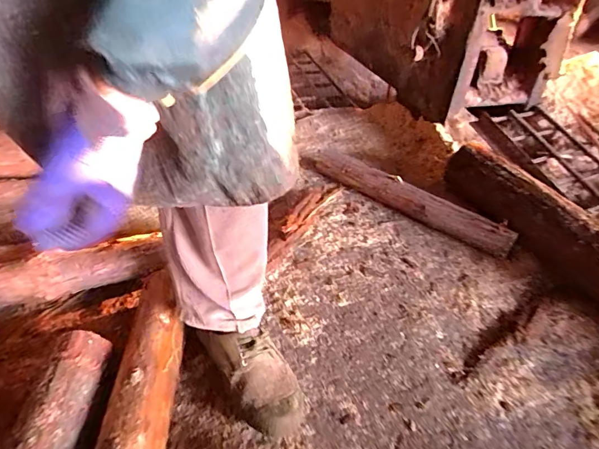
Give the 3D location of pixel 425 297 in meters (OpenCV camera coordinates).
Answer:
(0.246, 0.141, 0.798)

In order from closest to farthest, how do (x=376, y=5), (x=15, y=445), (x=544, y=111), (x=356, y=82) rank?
(x=15, y=445), (x=544, y=111), (x=376, y=5), (x=356, y=82)

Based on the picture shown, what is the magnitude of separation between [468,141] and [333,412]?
0.904m

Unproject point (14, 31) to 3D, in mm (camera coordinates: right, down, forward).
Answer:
(-272, -185, 409)

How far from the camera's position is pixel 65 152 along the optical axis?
0.300 m

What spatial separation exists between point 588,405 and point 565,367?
0.233 feet

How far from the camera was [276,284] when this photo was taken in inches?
31.50

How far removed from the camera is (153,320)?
2.022ft

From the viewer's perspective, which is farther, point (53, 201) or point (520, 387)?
point (520, 387)

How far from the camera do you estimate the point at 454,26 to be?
43.83 inches

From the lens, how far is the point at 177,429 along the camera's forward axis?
1.867 ft

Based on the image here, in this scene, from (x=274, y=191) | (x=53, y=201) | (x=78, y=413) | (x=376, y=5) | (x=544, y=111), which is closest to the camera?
(x=53, y=201)

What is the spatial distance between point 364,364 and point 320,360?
0.071m

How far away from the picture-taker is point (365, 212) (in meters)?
1.013

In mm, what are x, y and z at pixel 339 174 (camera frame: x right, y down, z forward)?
(106, -131, 1091)

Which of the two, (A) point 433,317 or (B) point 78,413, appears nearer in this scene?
(B) point 78,413

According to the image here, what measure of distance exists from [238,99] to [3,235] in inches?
29.06

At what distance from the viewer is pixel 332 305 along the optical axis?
0.768 m

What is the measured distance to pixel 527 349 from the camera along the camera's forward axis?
71.2 cm

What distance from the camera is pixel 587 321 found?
759 millimetres

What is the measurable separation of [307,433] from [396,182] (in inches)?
24.54

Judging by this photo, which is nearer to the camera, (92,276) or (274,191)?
(274,191)

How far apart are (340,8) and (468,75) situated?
70.0 cm
